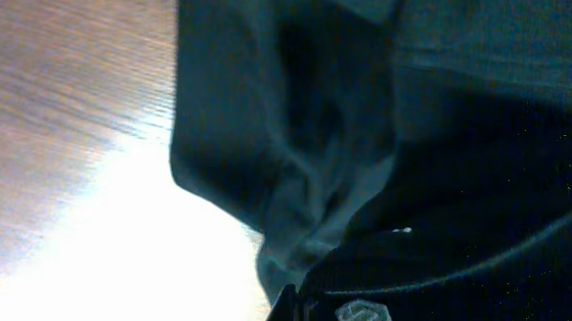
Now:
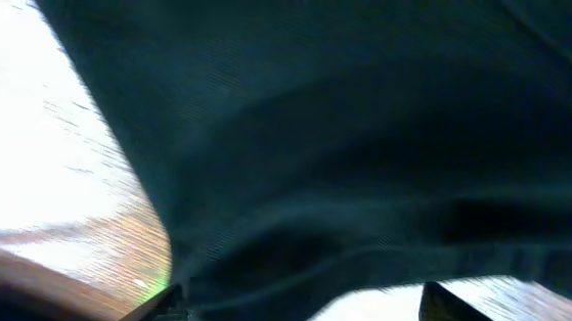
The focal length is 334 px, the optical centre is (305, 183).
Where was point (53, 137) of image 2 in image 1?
out of view
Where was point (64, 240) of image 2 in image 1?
out of view
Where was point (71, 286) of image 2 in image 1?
out of view
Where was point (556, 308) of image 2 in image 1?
out of view
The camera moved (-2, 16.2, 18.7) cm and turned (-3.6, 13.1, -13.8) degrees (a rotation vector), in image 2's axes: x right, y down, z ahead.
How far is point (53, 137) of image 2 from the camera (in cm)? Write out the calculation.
Same point in image 1: out of view, so can't triangulate
Depth by eye ≈ 11.1 cm
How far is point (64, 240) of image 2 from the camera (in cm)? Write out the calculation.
Same point in image 1: out of view, so can't triangulate
Depth by eye ≈ 14.0 cm
